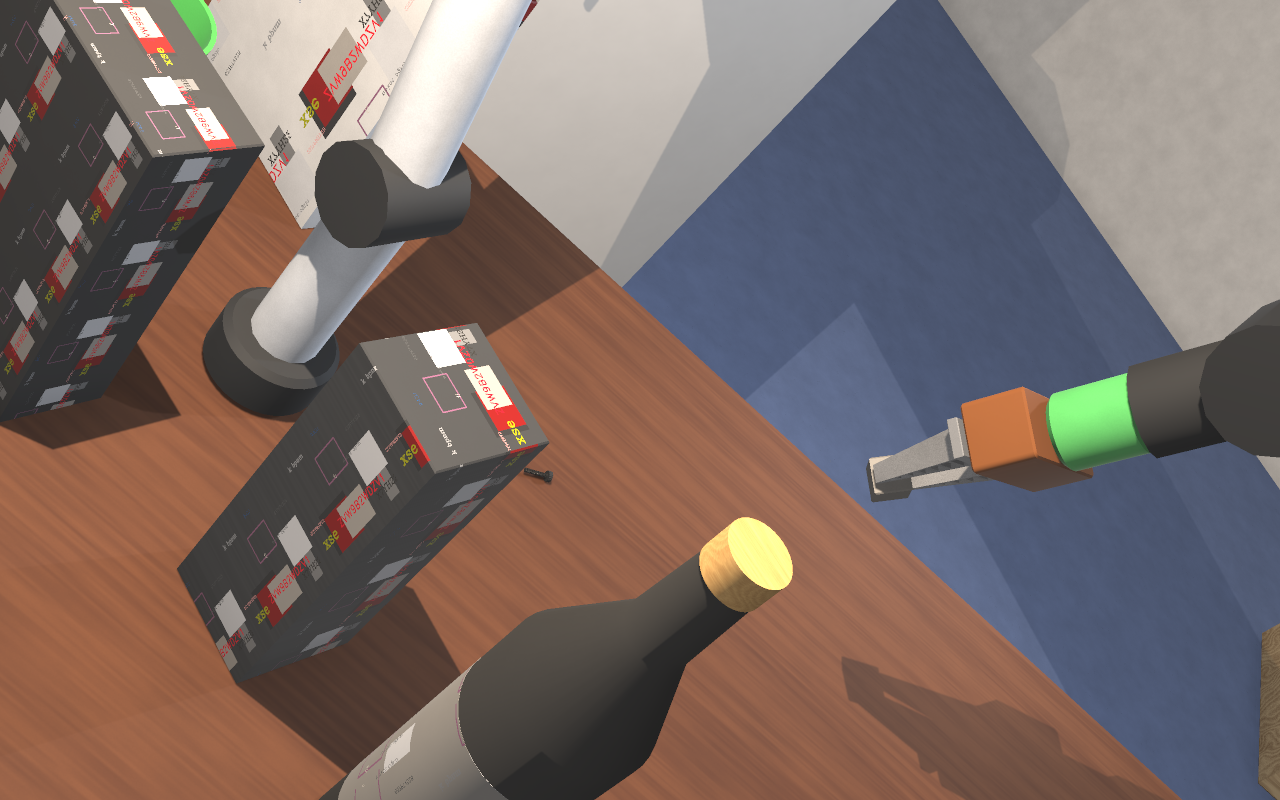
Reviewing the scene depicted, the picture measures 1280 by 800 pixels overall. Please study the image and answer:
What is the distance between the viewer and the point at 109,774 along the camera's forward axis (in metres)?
0.666

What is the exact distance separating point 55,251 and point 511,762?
0.309 metres

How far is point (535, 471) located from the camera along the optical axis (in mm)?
936

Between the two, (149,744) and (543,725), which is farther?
(149,744)

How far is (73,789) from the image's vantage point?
0.652 m

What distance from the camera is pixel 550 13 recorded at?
5.851 feet

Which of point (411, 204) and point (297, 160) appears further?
point (297, 160)

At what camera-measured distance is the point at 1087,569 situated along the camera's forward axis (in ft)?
9.064

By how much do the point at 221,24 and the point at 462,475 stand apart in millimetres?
466

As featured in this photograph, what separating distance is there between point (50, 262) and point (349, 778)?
27.1 centimetres

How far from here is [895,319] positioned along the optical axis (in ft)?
9.413

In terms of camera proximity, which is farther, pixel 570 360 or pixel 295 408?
pixel 570 360

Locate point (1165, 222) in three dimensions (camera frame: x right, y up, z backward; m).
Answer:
(1.288, 0.435, -3.646)

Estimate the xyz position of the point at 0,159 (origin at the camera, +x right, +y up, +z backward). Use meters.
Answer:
(-0.292, 0.110, -0.679)

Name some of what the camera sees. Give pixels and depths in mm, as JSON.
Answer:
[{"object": "bottle", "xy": [574, 687], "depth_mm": 571}]

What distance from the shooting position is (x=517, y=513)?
0.912 m

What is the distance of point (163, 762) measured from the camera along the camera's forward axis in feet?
2.244

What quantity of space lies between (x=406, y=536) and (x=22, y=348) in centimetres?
20.8
